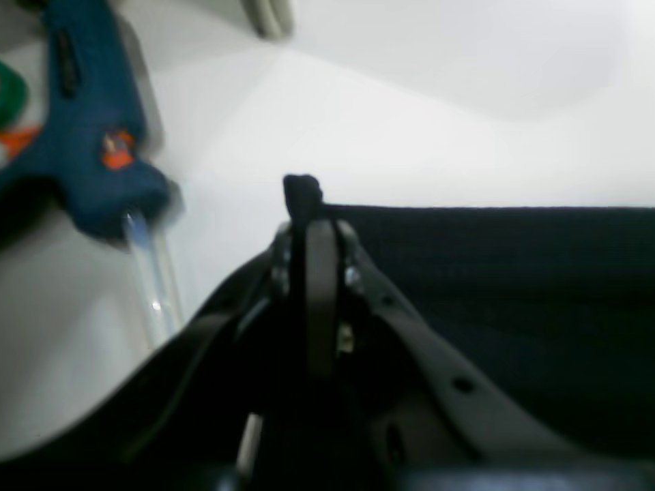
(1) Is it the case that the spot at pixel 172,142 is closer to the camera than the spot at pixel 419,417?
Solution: No.
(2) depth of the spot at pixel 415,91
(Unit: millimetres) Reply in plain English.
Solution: The spot at pixel 415,91 has a depth from the camera of 214 mm.
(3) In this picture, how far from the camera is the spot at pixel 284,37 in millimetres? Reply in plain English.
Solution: From the lens, the spot at pixel 284,37 is about 235 mm away.
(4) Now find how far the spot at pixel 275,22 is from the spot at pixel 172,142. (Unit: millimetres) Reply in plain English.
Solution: The Euclidean distance from the spot at pixel 172,142 to the spot at pixel 275,22 measures 98 mm.
